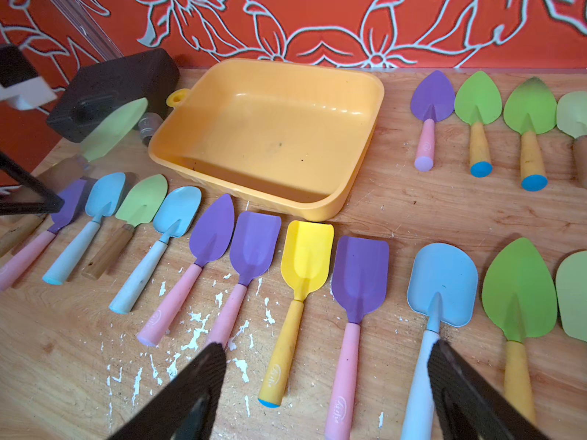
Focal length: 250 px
If the arm must grab whichever item is horizontally nearer the left edge of the image, which does it take, the yellow shovel at x=309, y=237 or the green blade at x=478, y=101?
Answer: the yellow shovel
Sliding the purple shovel at x=434, y=95 straight sideways out of the frame, which way is the longer trip, right or left?
Answer: left
Suppose the wrist-camera picture is spun 180 degrees. Of the green blade or the yellow shovel at x=309, y=237, which ends up closer to the image's top?
Answer: the yellow shovel
If this photo were mirrored left-to-right, would the green blade appear on the right or left of the yellow shovel at x=309, y=237?
Answer: left
